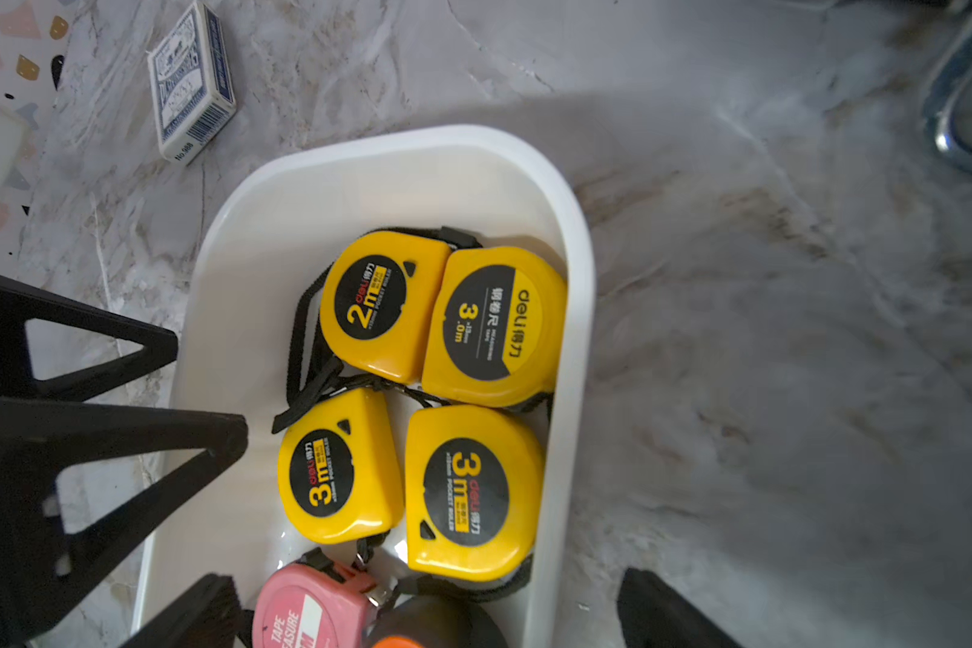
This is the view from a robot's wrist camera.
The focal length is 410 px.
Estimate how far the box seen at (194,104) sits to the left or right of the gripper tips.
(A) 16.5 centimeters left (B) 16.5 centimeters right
A
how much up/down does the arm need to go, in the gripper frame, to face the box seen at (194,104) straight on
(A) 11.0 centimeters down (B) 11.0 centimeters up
B
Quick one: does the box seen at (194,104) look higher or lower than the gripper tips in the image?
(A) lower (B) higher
B
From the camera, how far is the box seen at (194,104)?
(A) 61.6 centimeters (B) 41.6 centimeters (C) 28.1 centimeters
C
